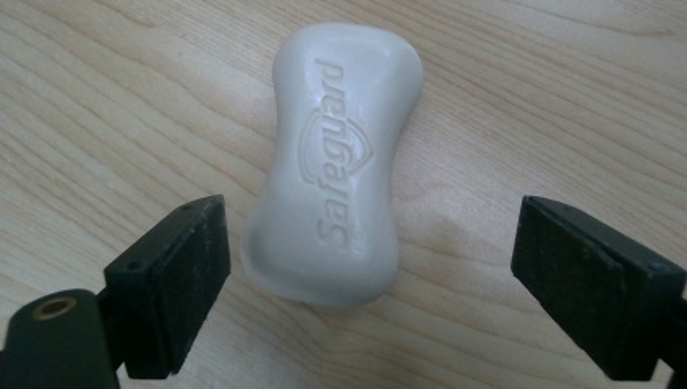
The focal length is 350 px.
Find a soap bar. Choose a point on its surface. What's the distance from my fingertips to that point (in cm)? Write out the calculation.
Where the fingertips would meet: pixel (370, 214), depth ≈ 11.2 cm
Soap bar: pixel (341, 158), depth ≈ 10.4 cm
Forward = object depth - fingertip depth = 10.4 - 11.2 = -0.8 cm
Right of the fingertips ≈ -0.9 cm
Down from the fingertips ≈ -1.7 cm
Total distance = sqrt(forward^2 + right^2 + down^2) = sqrt((-0.8)^2 + (-0.9)^2 + (-1.7)^2) = 2.1 cm
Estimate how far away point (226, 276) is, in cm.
9.6
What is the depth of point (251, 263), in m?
0.11
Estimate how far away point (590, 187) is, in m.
0.13
